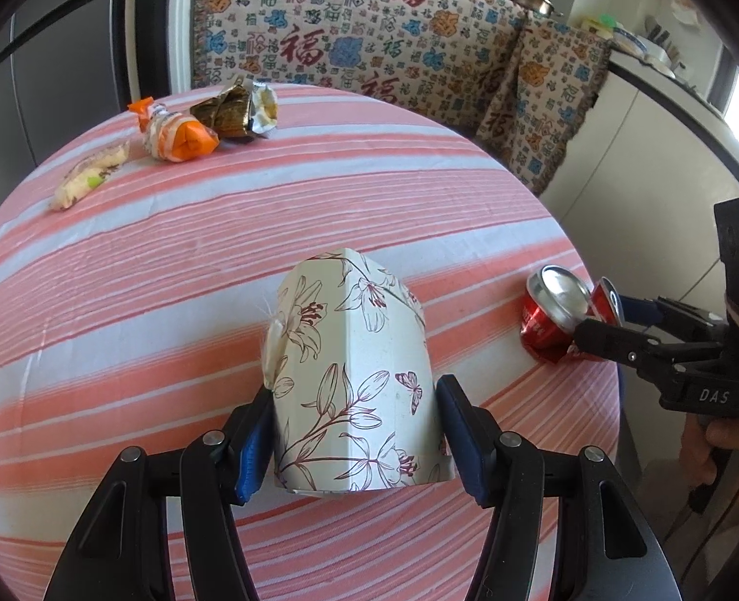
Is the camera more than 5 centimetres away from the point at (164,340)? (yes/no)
yes

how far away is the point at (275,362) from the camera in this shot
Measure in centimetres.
roughly 9.9 centimetres

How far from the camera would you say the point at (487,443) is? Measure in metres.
roughly 0.073 metres

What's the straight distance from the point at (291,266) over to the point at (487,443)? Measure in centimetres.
roughly 13.8 centimetres

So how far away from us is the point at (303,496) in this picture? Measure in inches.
roughly 4.1 inches

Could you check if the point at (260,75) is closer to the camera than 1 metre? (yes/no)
yes

